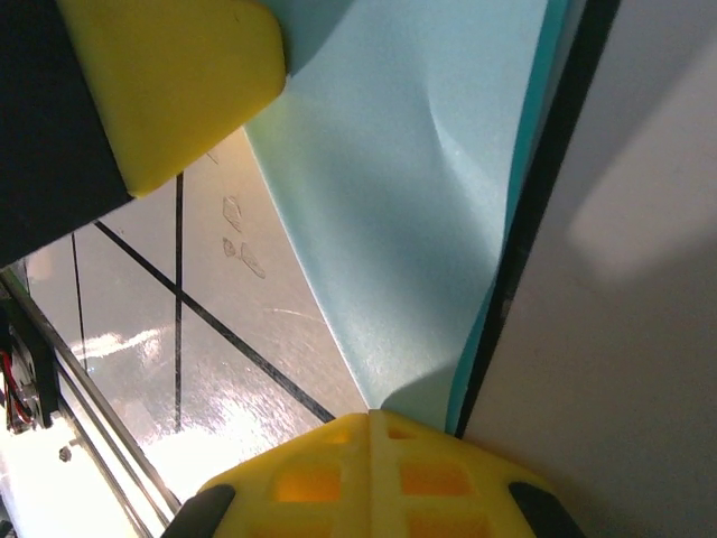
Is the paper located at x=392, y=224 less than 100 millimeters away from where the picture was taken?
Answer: yes
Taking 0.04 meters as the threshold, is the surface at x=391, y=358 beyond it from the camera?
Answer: yes
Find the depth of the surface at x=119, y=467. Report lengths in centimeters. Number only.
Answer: 23.7
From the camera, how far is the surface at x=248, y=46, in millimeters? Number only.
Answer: 80
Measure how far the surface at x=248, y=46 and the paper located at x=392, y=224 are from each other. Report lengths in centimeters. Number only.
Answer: 4.2
